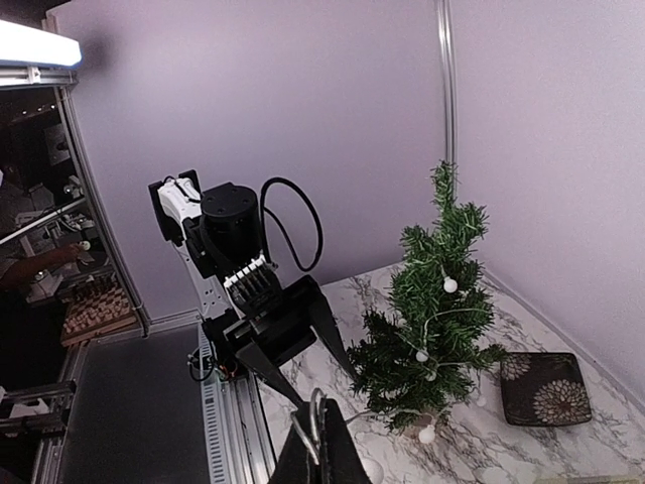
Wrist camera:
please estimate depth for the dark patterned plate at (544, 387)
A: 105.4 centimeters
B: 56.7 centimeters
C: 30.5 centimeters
B

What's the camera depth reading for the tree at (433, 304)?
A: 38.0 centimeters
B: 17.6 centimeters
A

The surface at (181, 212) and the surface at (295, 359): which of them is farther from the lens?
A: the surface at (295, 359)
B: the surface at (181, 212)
A

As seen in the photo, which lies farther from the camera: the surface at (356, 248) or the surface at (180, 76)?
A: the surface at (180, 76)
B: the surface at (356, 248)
B

